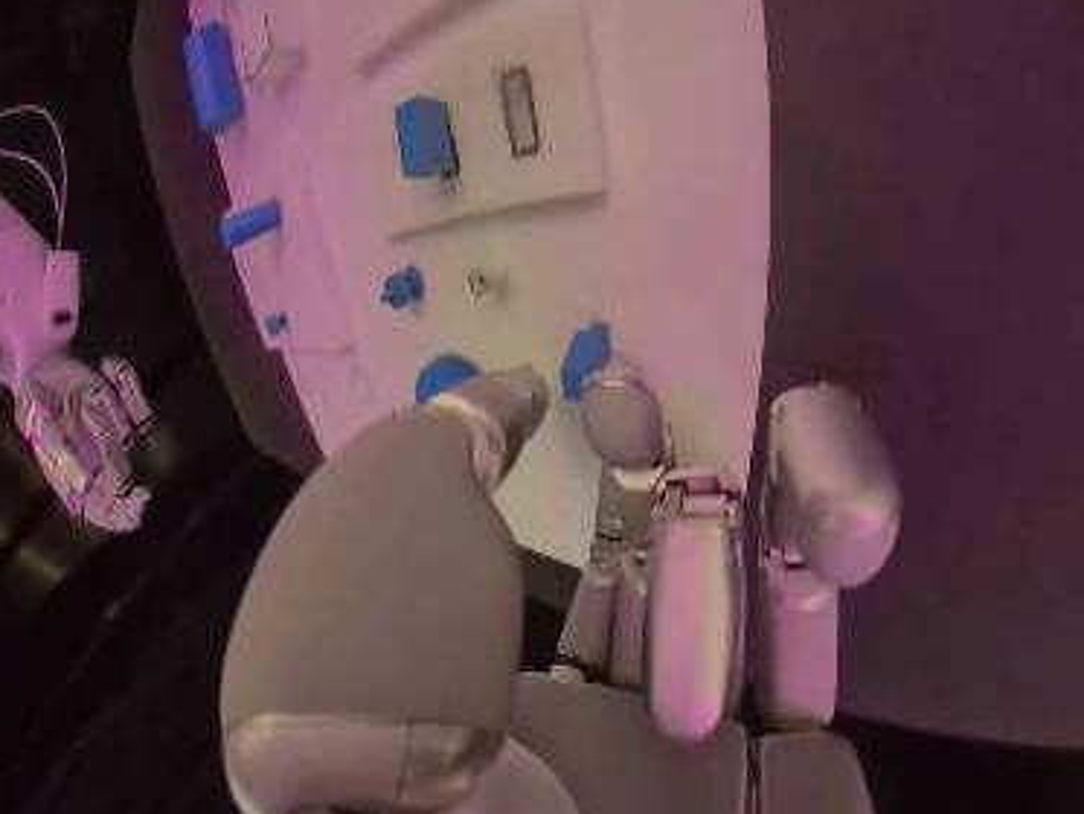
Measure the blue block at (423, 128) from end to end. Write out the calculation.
True size ≈ 2.5 cm
Edges: (418, 96), (432, 176)
Apparent size = √((432 − 418)² + (176 − 96)²) = 81 px
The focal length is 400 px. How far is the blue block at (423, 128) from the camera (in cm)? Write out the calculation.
Distance from the camera = focal length × true size ÷ apparent size = 400 × 2.5 ÷ 81 = 12.3 cm
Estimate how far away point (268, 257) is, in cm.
24.6
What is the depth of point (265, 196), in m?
0.22
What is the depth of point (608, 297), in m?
0.14
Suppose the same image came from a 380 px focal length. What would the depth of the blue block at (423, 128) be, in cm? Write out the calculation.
Distance from the camera = focal length × true size ÷ apparent size = 380 × 2.5 ÷ 81 = 11.7 cm
